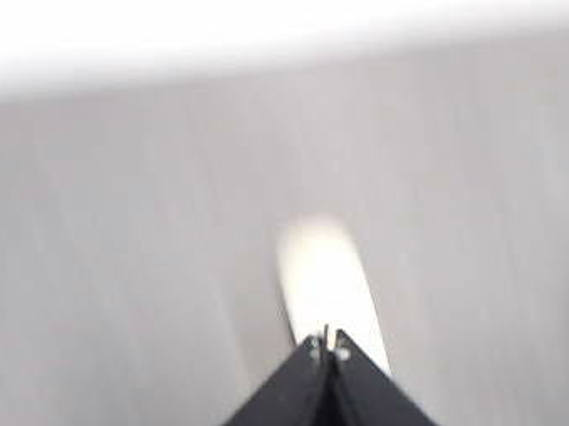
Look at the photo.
(1) Looking at this photo, would you say the spot at (32, 302) is nearer to the camera than the spot at (118, 187)? (Y/N)
Solution: Y
(2) From the camera's point of view, is the cup brush seen at (326, 277) more than 0.23 metres away? (Y/N)
Solution: Y
(3) Depth estimate for the spot at (220, 150), please. [m] Number only.
Solution: 0.650
